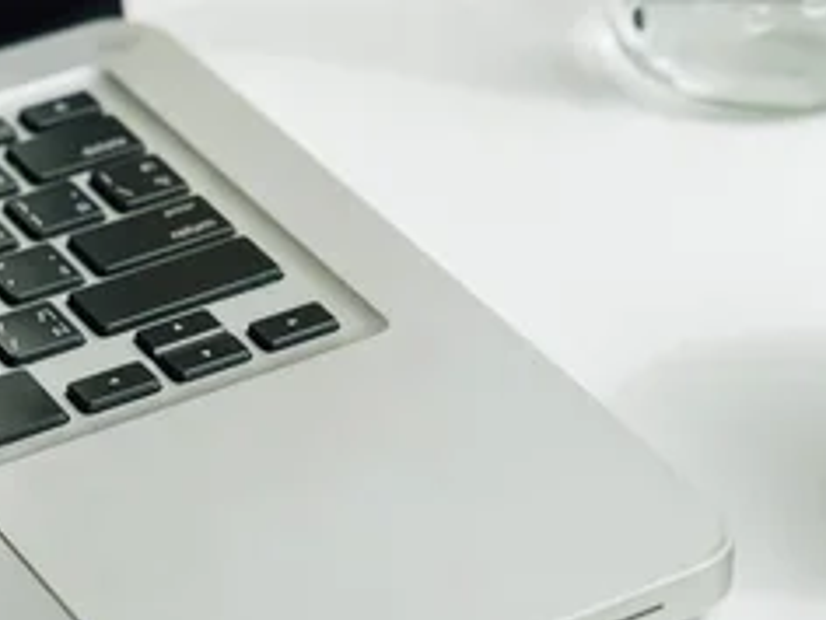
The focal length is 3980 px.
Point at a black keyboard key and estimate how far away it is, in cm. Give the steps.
Location: (173, 288)
Edges: (71, 310), (271, 260)
Size in pixels = √((271 - 71)² + (310 - 260)²) = 206 px
True size ≈ 3.9 cm
Depth = focal length · true size / size in pixels = 3980 · 3.9 / 206 = 75.3 cm
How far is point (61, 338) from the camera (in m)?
0.745
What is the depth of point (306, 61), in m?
0.881
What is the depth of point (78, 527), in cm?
71.0
